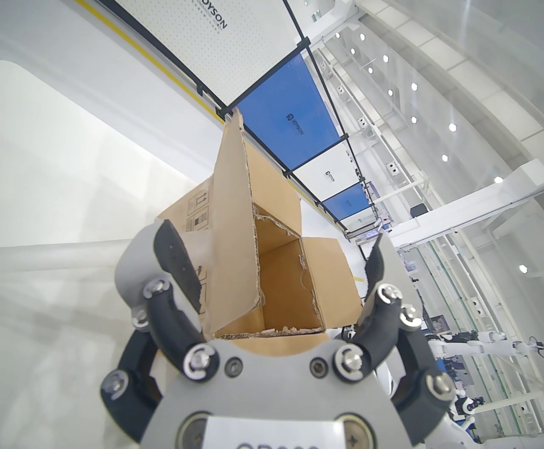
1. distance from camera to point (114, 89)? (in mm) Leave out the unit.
1175
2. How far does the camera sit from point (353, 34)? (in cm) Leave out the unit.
747.6
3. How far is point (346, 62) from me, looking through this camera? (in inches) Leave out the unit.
311.5
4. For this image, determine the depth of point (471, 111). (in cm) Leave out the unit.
562.4
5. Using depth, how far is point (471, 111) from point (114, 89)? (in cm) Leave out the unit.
856.9
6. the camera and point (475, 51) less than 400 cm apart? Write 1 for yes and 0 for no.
0
